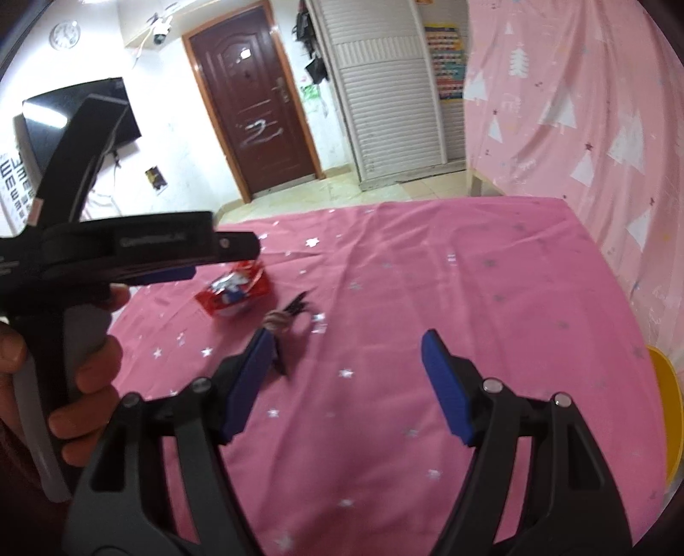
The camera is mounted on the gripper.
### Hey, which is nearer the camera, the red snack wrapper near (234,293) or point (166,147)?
the red snack wrapper near (234,293)

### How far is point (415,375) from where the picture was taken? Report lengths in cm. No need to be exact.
14 cm

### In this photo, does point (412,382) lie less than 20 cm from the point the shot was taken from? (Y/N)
Y

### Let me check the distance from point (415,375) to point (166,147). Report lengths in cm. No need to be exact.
249 cm

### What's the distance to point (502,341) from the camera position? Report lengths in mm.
143 mm

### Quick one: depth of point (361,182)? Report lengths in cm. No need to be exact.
210 cm

